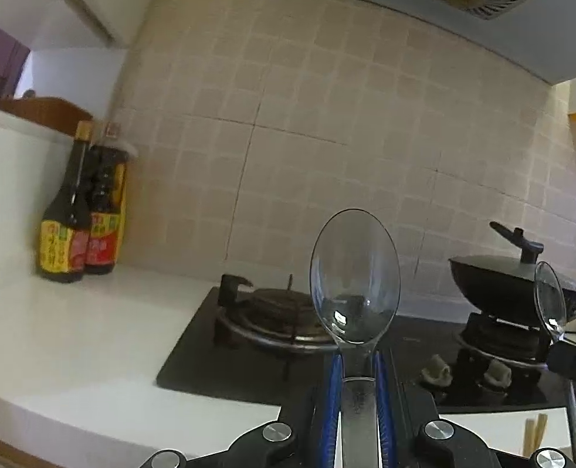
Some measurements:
Length of the straight line joining the surface at (166, 338) and the tiled wall at (361, 132)?
[A] 52.7 inches
[B] 24.2 inches
[C] 114.4 inches
B

how far between the surface at (401, 235) and the surface at (110, 339)
[A] 15.5 inches
[B] 26.3 inches
[C] 44.5 inches
B

I'd like to know the distance between the surface at (79, 181) and the surface at (569, 148).
[A] 49.8 inches
[B] 32.5 inches
A

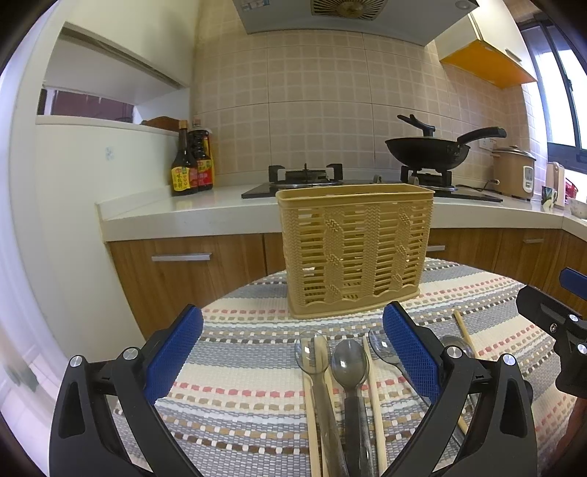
Length of the straight line joining the tan slotted utensil basket at (354, 250) and the black wok at (429, 152)?
[A] 47.0 inches
[B] 31.4 inches
[C] 70.2 inches
[D] 21.0 inches
D

how far between the striped woven cloth at (250, 371) and the white kitchen counter at (191, 213)
[A] 2.5 inches
[B] 24.9 inches
[C] 5.4 inches
[D] 11.6 inches
D

I'd like to know the distance between the surface at (390, 116) and the surface at (443, 185).
[A] 37.0 inches
[B] 4.0 inches
[C] 8.4 inches
[D] 17.6 inches
D

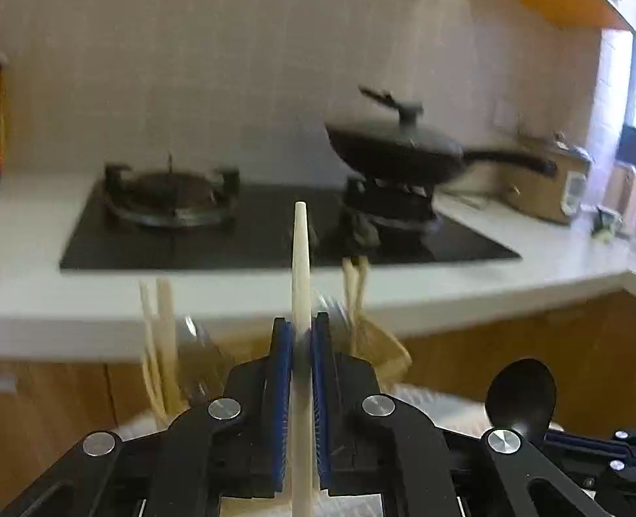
Length of the straight line joining the surface at (241, 192) and the surface at (513, 133)?
[A] 39.0 inches
[B] 82.9 inches
A

how far between the surface at (570, 215) and the surface at (247, 6)
[A] 41.6 inches
[B] 83.9 inches
[C] 59.1 inches
A

I'd like to know the distance between the surface at (523, 299) and the surface at (596, 255).
[A] 16.9 inches
[B] 5.0 inches
[C] 2.7 inches
[D] 9.1 inches
A

